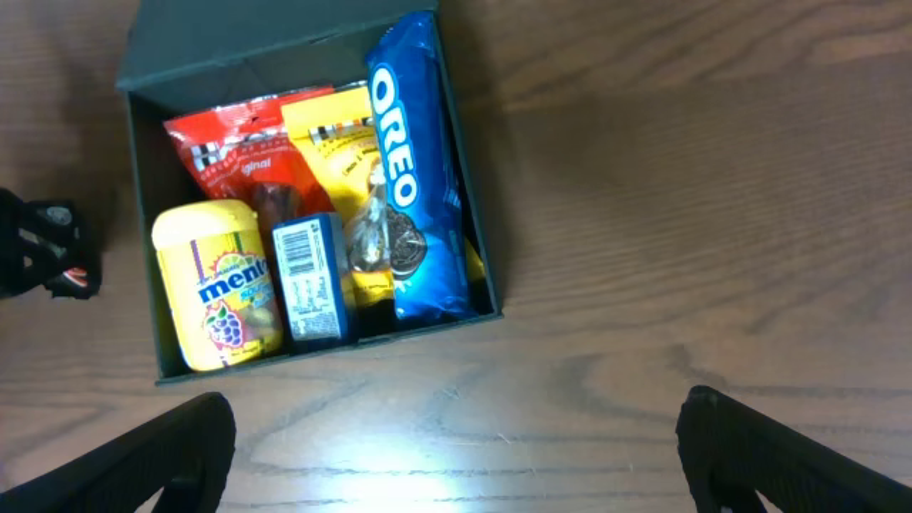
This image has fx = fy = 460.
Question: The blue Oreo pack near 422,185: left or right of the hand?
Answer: left

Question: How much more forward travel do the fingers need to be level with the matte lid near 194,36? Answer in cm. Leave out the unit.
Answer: 23.5

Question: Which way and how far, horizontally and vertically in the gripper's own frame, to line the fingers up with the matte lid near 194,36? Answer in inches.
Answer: left: 6.2, up: 3.0

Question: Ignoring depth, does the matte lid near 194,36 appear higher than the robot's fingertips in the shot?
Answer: yes

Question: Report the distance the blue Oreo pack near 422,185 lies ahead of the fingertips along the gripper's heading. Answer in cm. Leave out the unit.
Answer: 16.8

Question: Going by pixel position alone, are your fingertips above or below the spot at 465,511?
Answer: above

